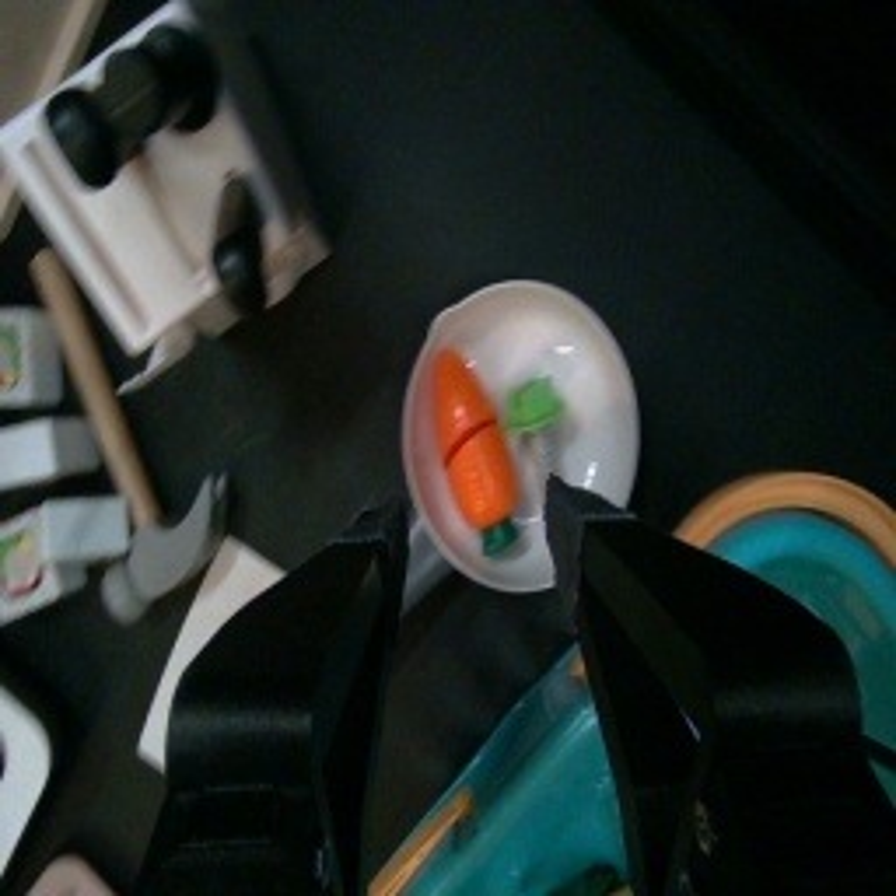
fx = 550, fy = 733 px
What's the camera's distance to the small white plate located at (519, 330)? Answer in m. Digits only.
0.287
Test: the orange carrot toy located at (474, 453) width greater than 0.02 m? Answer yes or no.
Yes.
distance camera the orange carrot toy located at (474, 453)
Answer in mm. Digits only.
272
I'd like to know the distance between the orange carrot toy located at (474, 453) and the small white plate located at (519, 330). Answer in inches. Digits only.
2.2
